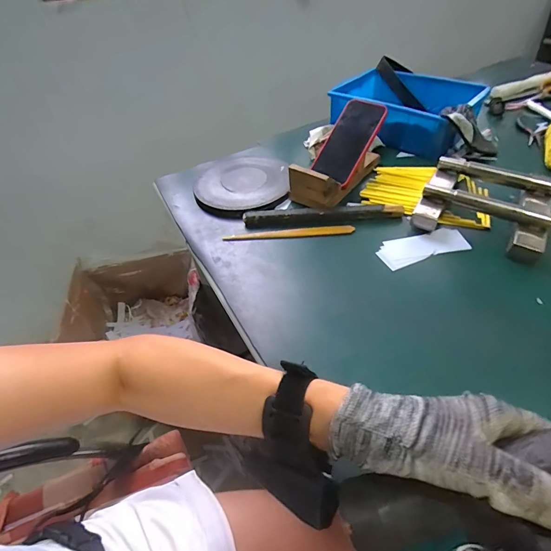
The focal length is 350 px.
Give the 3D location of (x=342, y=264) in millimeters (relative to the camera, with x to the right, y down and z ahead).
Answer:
(97, -17, 511)

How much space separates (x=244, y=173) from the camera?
69.5 centimetres

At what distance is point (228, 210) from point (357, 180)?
24.8 centimetres

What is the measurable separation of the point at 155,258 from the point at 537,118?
1.000 metres

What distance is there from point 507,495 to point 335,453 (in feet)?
0.306

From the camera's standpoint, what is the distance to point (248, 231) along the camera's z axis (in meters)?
0.596

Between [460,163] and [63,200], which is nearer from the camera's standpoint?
[460,163]

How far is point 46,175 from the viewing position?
0.818 m

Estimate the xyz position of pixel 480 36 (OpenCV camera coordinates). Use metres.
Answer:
(0.896, -1.042, 1.534)

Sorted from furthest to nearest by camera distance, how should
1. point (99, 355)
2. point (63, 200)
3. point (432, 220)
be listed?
point (63, 200) → point (432, 220) → point (99, 355)

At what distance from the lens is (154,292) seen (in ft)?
3.669

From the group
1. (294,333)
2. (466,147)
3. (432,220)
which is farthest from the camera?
(466,147)

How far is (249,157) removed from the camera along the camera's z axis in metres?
0.730

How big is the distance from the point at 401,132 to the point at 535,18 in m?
1.359

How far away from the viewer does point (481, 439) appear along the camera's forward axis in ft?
0.657

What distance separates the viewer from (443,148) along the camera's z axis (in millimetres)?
701

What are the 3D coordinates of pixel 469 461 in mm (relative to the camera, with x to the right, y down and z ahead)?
(104, 100, 189)

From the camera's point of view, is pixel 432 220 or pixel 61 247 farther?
pixel 61 247

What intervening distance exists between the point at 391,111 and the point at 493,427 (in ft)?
2.041

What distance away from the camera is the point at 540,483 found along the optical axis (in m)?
0.180

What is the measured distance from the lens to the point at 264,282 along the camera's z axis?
50.3 centimetres

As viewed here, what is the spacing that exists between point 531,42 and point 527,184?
1.451 meters
